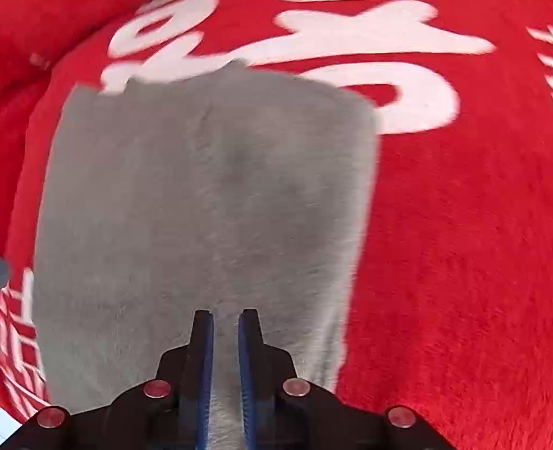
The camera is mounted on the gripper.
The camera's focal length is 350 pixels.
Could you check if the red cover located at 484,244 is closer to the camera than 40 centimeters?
Yes
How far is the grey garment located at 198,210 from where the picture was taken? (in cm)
18.7
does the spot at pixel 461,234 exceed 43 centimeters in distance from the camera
No
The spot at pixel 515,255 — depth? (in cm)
17.6
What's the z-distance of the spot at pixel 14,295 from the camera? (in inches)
12.3
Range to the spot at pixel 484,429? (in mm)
160
